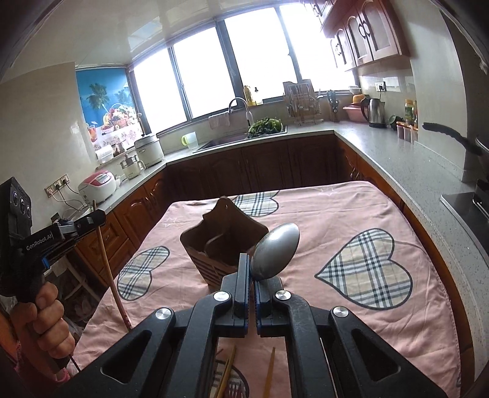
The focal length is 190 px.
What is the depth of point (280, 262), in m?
0.096
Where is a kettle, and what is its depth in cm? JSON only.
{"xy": [376, 111], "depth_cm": 99.8}
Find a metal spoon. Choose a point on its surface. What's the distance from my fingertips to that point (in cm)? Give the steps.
Where the fingertips would meet: at (249, 262), depth ≈ 12.9 cm
Metal spoon: at (275, 249), depth ≈ 9.8 cm
Ahead = object depth − fingertip depth = 9.8 − 12.9 = -3.1 cm
Right of the fingertips ≈ 1.3 cm
Down from the fingertips ≈ -1.6 cm
Total distance = √(ahead² + right² + down²) = √((-3.1)² + 1.3² + (-1.6)²) = 3.7 cm
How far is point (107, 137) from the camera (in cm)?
153.1
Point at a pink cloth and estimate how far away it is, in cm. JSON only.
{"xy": [354, 208], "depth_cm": 47.2}
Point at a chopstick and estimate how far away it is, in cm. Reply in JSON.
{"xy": [272, 357], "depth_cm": 22.1}
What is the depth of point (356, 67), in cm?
88.9
